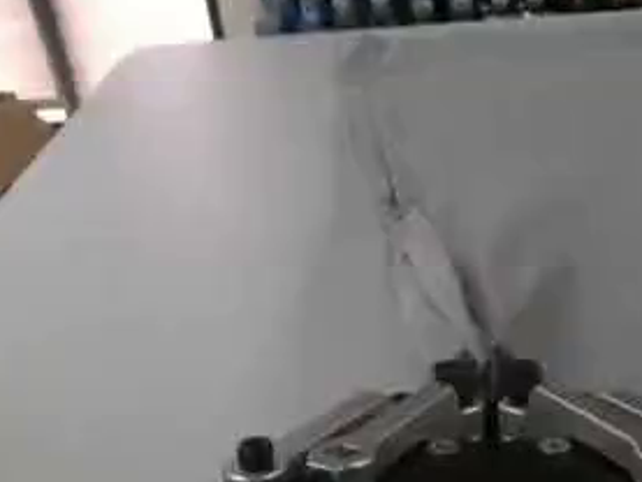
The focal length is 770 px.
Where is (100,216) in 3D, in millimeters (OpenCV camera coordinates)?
(-123, -15, 458)

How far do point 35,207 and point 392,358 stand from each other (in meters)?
0.26

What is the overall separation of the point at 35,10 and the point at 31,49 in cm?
14.5

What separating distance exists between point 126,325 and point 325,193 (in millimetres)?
134

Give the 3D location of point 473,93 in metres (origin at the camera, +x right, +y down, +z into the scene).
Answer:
(0.108, -0.104, 0.524)

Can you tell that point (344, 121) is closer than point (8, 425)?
No

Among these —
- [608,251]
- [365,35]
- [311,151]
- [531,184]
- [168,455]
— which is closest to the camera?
[168,455]

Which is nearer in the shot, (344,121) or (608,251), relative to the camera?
(608,251)

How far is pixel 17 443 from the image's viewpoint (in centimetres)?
31.9

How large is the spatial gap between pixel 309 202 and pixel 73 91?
6.509 feet

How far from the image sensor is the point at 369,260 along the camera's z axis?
384 millimetres

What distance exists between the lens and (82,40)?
7.234 feet

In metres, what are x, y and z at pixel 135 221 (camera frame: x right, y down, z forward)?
(-0.101, -0.012, 0.447)

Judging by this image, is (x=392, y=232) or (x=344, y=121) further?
(x=344, y=121)

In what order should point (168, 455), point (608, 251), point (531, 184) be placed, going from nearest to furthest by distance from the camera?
point (168, 455) → point (608, 251) → point (531, 184)

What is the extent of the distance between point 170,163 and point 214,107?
8.3 centimetres

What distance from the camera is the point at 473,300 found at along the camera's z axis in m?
0.34

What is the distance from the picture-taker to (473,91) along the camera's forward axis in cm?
52.8

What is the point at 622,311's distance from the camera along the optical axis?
31.8cm

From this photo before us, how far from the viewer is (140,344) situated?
358 millimetres

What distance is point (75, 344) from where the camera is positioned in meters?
0.36

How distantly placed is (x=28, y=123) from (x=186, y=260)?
1.89m

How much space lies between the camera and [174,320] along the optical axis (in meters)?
0.37
